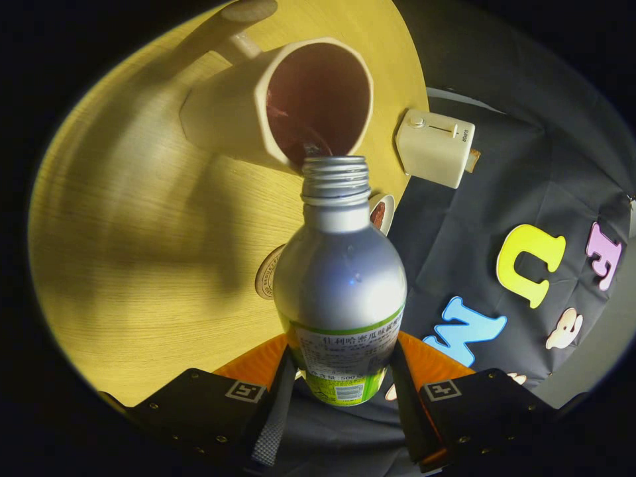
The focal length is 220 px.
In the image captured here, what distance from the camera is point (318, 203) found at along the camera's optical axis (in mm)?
78

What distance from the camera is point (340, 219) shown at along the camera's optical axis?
7.9 cm

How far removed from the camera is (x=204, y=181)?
15.6 cm

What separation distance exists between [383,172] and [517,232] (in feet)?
1.862

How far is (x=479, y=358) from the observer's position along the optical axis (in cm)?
52.2

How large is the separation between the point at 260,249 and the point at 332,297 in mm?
178

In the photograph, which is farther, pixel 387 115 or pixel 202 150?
pixel 387 115

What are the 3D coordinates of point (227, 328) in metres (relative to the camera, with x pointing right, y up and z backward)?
(-0.115, -0.123, -0.229)

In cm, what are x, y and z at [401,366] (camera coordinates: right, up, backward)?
(4.1, -7.7, -8.9)

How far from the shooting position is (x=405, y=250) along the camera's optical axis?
694 mm

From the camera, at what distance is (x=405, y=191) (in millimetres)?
705

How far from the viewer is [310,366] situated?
3.86 inches

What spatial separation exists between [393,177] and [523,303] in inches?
27.75

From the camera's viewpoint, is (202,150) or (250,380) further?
(202,150)

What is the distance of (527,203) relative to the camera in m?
0.498

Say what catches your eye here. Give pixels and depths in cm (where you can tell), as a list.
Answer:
- table (143, 265)
- cup (279, 100)
- bottle (341, 277): 7.5 cm
- booth wall (499, 199): 55.4 cm

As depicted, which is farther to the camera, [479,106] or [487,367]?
[479,106]

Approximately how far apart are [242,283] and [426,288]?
2.076 feet
